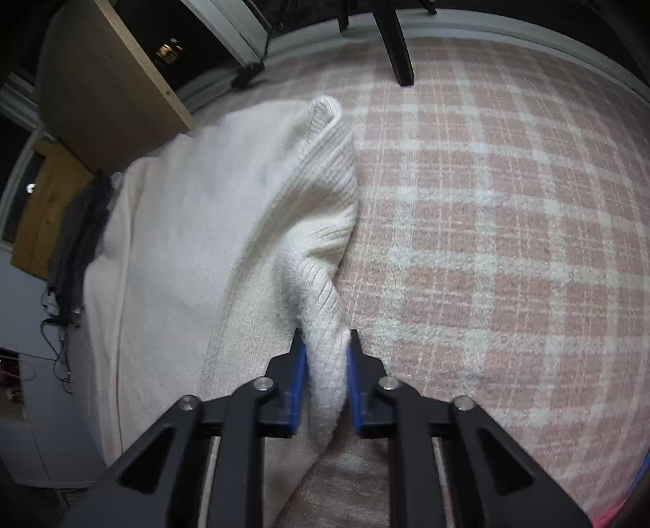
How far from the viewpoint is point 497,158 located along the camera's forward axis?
111 mm

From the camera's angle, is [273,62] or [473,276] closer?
[473,276]

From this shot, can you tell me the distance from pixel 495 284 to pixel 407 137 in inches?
4.09

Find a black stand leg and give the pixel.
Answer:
(396, 45)

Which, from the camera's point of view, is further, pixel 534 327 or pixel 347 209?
pixel 347 209

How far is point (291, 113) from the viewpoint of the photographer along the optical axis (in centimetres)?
18.4

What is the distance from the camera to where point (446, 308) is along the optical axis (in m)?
0.10

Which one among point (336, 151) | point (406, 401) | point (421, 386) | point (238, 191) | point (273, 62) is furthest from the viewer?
point (273, 62)

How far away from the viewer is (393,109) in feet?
0.49

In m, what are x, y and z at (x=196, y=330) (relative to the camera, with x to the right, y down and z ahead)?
(-0.096, 0.044, 0.166)

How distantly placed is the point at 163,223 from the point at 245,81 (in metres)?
0.21

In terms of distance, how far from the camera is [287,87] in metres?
0.21

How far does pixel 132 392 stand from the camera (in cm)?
18.9

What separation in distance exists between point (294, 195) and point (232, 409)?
4.22 inches

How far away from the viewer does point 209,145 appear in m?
0.23

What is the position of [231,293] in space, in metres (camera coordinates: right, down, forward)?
(-0.057, 0.014, 0.143)

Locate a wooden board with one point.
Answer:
(110, 81)

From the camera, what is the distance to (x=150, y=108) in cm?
24.1

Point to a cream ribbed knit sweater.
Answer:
(211, 228)

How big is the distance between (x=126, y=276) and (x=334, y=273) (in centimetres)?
28.4
